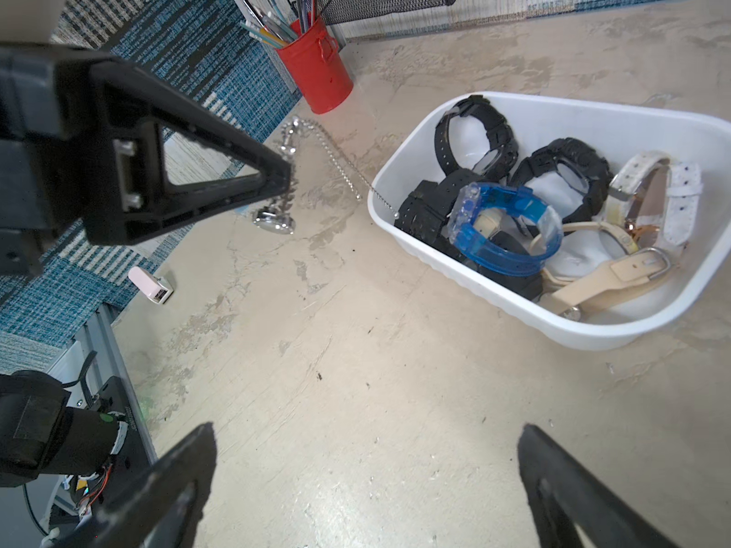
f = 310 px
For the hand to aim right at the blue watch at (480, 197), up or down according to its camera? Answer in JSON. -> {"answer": "up"}
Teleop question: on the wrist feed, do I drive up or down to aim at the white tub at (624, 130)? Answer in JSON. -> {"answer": "up"}
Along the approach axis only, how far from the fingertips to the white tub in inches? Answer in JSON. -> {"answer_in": 7.6}
